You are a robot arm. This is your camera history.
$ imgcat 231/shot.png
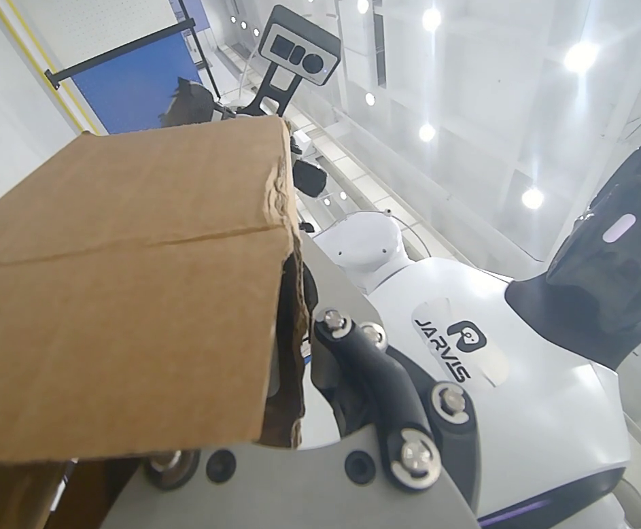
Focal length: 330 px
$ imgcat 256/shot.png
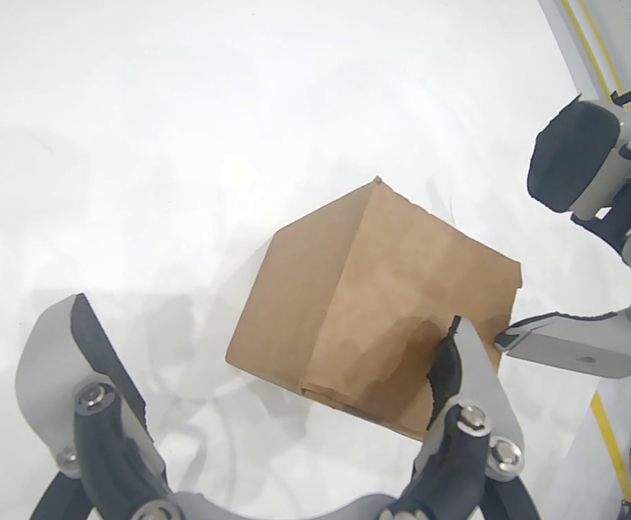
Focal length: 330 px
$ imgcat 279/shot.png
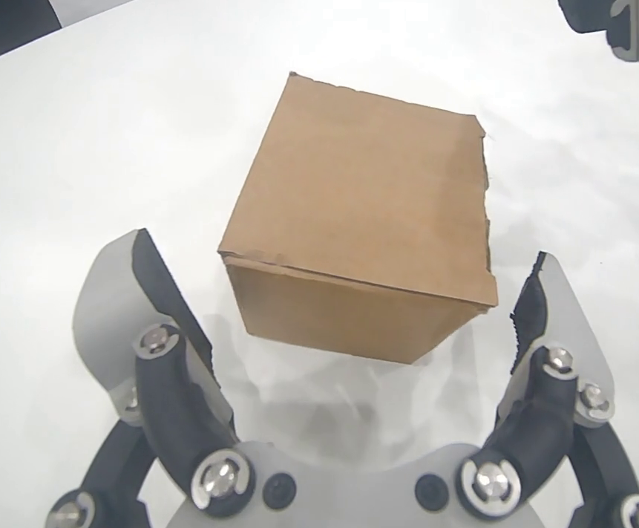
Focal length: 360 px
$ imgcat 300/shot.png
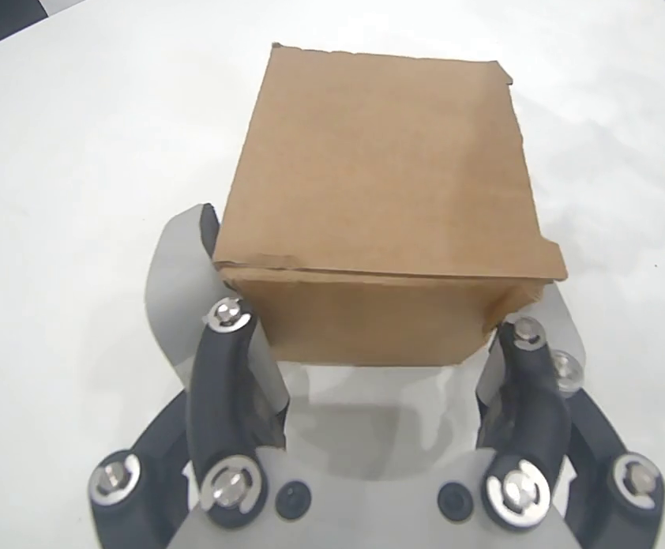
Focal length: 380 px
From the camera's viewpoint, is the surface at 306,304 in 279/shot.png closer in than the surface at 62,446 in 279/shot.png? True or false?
true
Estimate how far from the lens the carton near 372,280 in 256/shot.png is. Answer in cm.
11.4 centimeters
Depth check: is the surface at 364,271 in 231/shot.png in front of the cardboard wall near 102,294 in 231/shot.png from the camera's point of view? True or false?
false
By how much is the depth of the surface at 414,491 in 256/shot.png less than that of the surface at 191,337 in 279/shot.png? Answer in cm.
2.7 centimeters
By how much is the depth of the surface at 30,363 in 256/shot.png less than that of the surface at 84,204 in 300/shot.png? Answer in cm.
12.1 centimeters
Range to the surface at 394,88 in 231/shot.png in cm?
504.4 centimeters
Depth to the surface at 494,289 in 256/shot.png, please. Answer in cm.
14.0 centimeters
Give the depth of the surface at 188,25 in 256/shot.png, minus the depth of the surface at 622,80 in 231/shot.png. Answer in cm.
-276.8 centimeters
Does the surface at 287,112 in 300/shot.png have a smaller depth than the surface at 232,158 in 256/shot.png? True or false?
true
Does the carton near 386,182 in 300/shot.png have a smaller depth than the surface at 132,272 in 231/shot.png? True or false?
false
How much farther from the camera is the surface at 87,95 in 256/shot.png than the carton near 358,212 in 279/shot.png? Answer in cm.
4.4 centimeters
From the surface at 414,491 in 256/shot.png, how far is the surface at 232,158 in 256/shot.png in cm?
17.3 centimeters
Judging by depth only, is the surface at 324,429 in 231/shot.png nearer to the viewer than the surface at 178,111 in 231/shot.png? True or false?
false
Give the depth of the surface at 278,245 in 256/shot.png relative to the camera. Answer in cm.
17.6 centimeters
